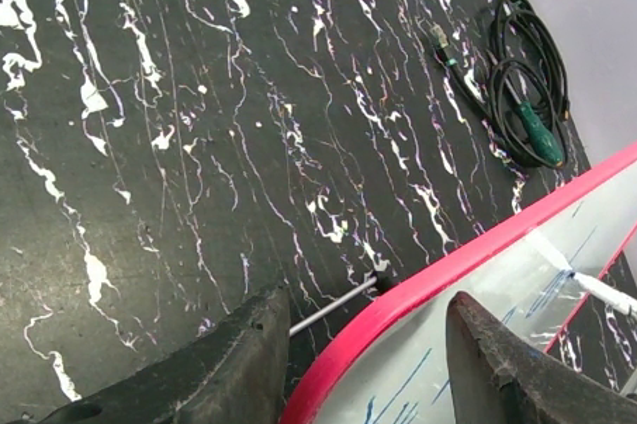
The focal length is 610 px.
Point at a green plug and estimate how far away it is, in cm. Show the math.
Position in the image: (544, 143)
Edges: (517, 108), (561, 164)
Apparent span = √((561 - 517)² + (164 - 108)²) = 71 px
Physical span ≈ 8.6 cm
Distance = focal length × physical span / apparent span = 610 × 8.6 / 71 = 73.9 cm
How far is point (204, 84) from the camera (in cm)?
42.8
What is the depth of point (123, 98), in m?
0.38
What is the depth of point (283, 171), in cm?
45.8
